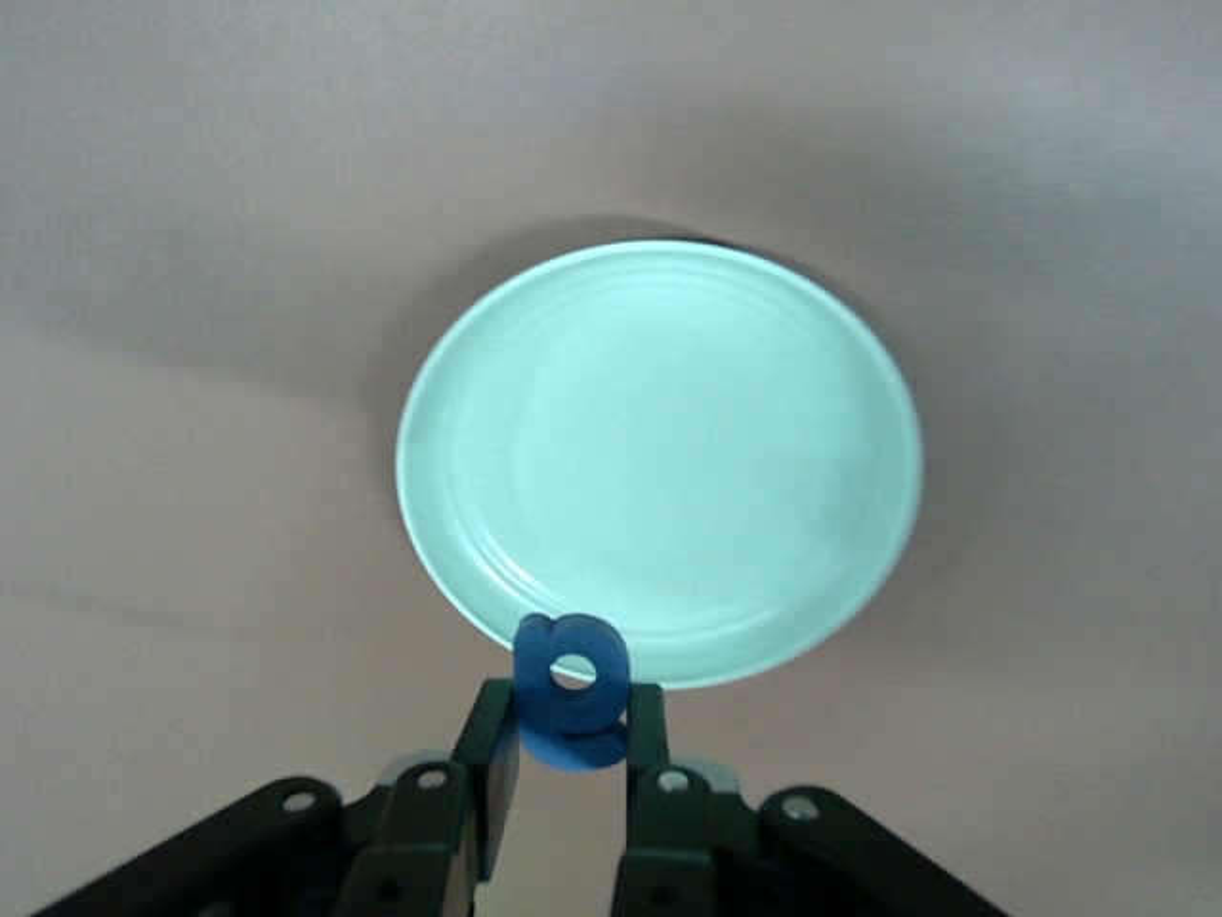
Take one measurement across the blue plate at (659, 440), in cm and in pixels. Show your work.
Actual size ≈ 19.6 cm
Opposite edges: (411, 392), (911, 524)
Size in pixels = √((911 − 411)² + (524 − 392)²) = 517 px
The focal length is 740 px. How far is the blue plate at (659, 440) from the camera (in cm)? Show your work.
Distance = focal length × actual size / size in pixels = 740 × 19.6 / 517 = 28.1 cm
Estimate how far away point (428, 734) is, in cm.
39.9
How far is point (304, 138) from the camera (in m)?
0.253
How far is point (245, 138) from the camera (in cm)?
25.3
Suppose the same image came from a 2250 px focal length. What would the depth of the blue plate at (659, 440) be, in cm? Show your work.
Distance = focal length × actual size / size in pixels = 2250 × 19.6 / 517 = 85.3 cm
